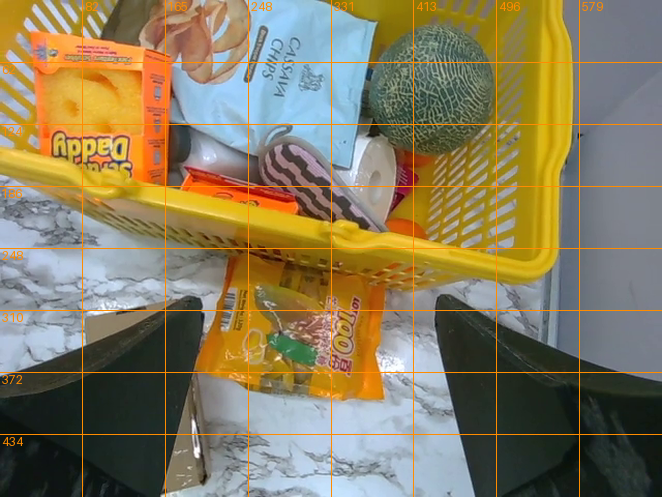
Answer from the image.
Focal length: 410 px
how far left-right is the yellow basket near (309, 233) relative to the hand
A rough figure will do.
left: 9 mm
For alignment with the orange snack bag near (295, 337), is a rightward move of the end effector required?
no
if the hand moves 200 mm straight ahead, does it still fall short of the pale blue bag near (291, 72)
yes
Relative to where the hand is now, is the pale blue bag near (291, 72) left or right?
left
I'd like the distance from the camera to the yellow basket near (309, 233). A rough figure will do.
~270 mm
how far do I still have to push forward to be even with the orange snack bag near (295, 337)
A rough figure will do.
~115 mm
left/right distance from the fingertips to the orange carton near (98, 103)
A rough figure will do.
left: 191 mm
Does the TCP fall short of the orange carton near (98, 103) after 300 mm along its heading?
no
